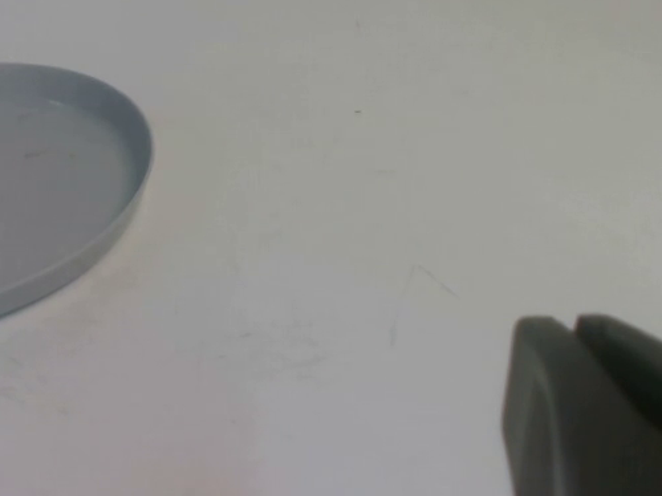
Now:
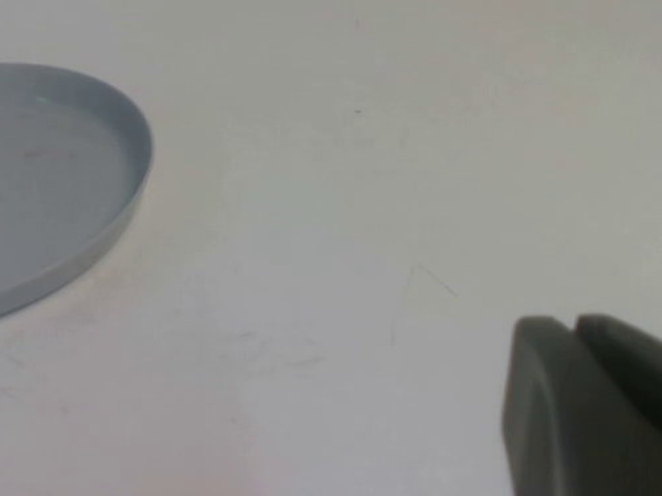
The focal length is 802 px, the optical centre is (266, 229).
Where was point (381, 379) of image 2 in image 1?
[382, 379]
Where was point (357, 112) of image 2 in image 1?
[357, 112]
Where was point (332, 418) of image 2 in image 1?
[333, 418]
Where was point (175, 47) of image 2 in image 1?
[175, 47]
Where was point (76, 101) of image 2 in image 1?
[75, 102]
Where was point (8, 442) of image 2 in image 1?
[9, 442]
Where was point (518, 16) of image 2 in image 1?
[516, 16]
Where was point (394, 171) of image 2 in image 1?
[394, 171]
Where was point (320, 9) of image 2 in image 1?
[319, 10]
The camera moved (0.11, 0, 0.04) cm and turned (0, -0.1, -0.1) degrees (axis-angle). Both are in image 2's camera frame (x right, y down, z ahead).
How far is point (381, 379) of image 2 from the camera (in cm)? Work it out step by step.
In image 1: (382, 379)
Lens distortion: small
Without the rotation = (382, 379) rotated by (0, 0.1, 0.1) degrees = (383, 379)
Shift in x = 383 − 381 = 2 px, too small to triangulate
Depth ≈ 33.2 cm
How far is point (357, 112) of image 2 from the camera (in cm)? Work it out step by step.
In image 1: (357, 112)
Lens distortion: small
Without the rotation = (357, 112) rotated by (0, 0.1, 0.1) degrees = (359, 112)
Shift in x = 359 − 357 = 2 px, too small to triangulate
Depth ≈ 48.9 cm
